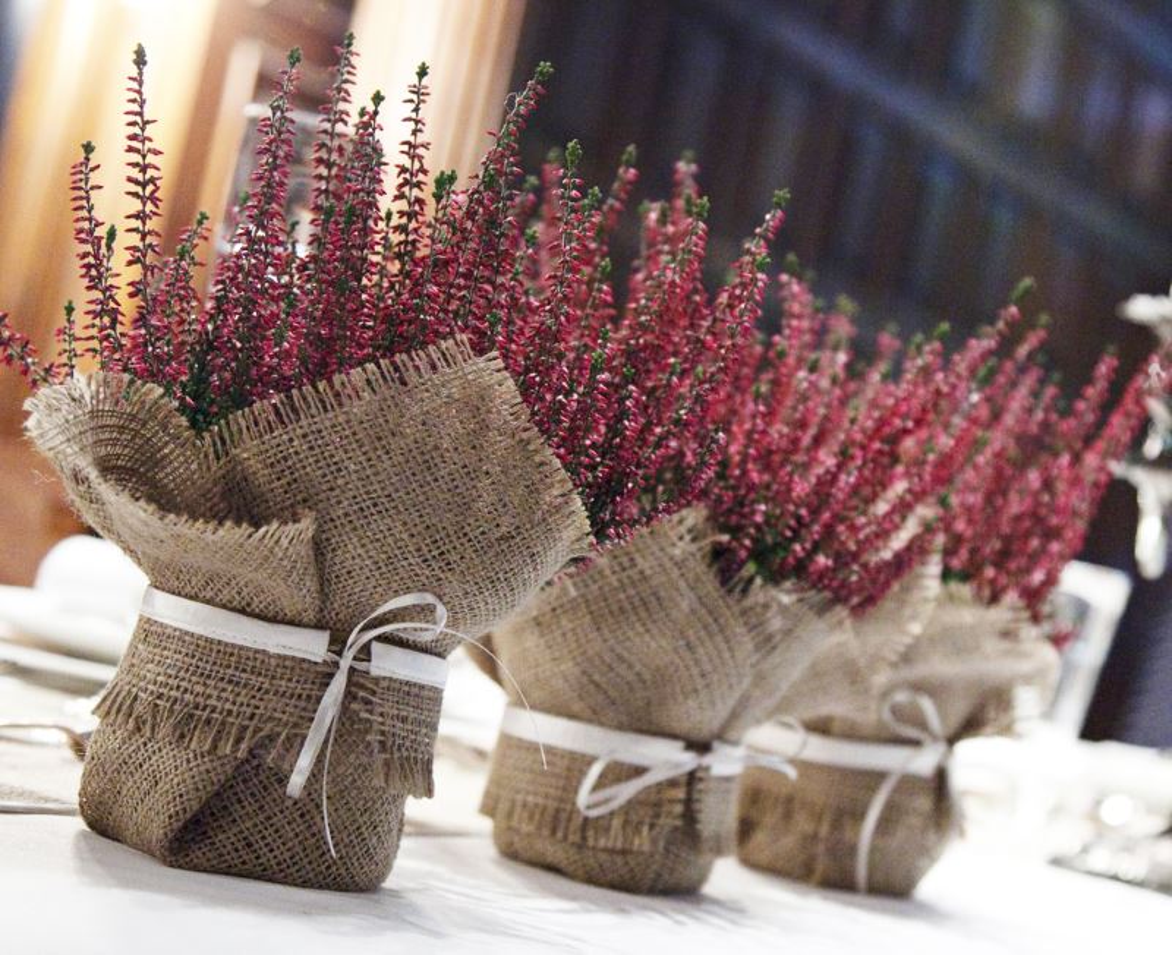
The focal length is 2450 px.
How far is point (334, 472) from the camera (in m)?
0.769
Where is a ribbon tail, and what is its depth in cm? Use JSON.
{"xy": [317, 734], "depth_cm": 76.8}
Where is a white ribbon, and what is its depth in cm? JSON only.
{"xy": [321, 655], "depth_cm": 77.8}
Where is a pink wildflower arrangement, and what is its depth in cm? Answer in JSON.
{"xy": [632, 344], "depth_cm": 86.2}
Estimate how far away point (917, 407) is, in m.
0.991
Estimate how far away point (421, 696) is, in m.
0.803
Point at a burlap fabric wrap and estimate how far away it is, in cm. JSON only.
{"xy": [312, 566], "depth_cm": 76.6}
